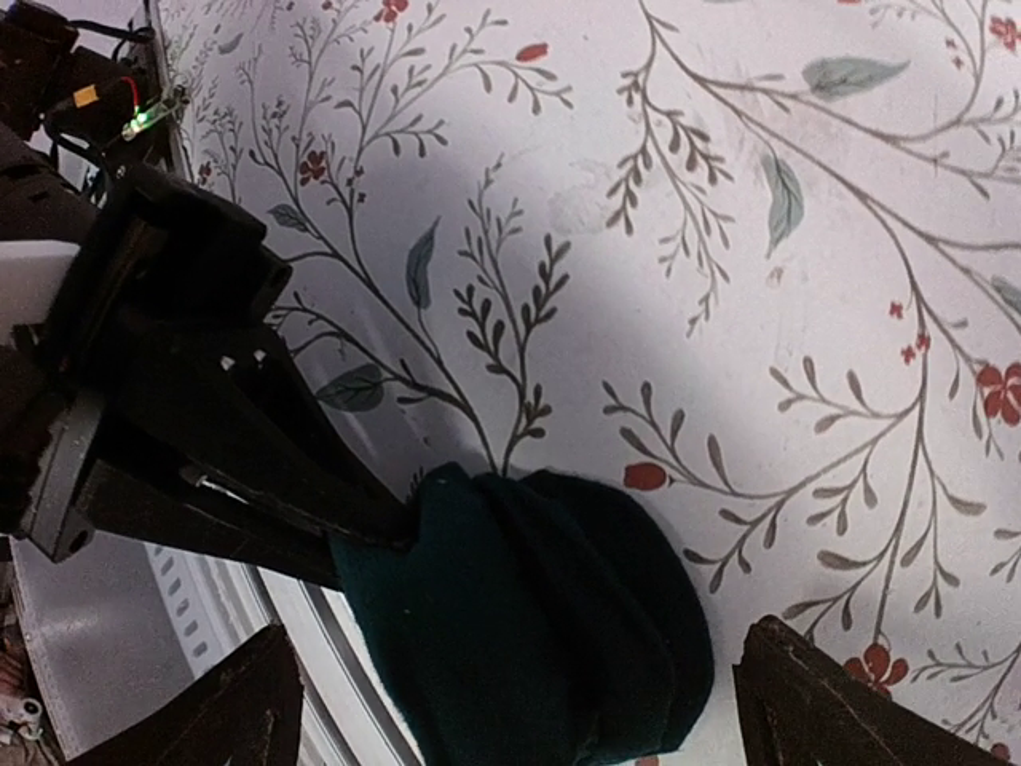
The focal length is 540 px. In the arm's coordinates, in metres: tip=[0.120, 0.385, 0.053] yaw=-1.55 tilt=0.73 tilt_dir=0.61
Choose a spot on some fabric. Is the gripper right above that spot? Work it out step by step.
Fabric: at (536, 634)
Where the gripper would land: (552, 633)
Gap right in the picture: about -0.004 m
Gap up in the picture: about -0.001 m
Picture right, in the arm's axes = (cos(yaw), sin(yaw)) = (cos(-1.55), sin(-1.55)) = (0.021, -1.000)
Picture up, in the arm's axes = (-sin(yaw), cos(yaw)) = (1.000, 0.021)
Move = gap right * picture right + gap up * picture up = -0.004 * (0.021, -1.000) + (-0.001) * (1.000, 0.021) = (-0.001, 0.004) m
Goal = tip + move = (0.120, 0.385) + (-0.001, 0.004) = (0.119, 0.389) m
Length of the move = sqrt((-0.001)^2 + 0.004^2) = 0.004 m
Lined up (within 0.02 m)? 0.004 < 0.02, so yes
